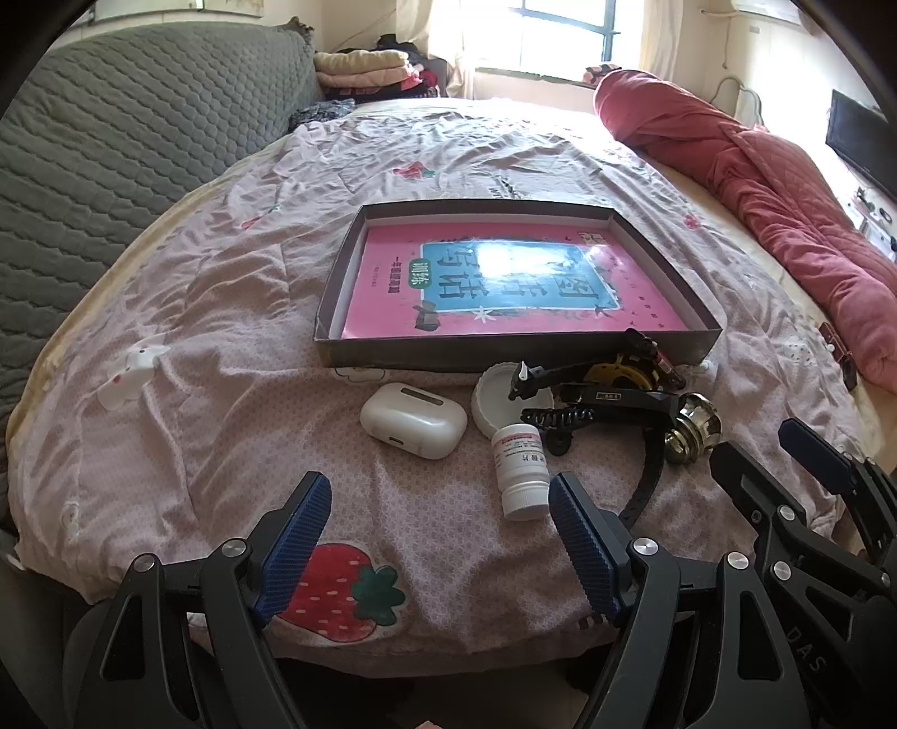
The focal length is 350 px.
> If the brass doorknob were pushed a little toward the right edge of the frame, would it get farther from the centre? Return JSON.
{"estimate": "yes"}
> To centre the brass doorknob by extending the frame, which side should I extend, left or right? Return JSON.
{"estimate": "right"}
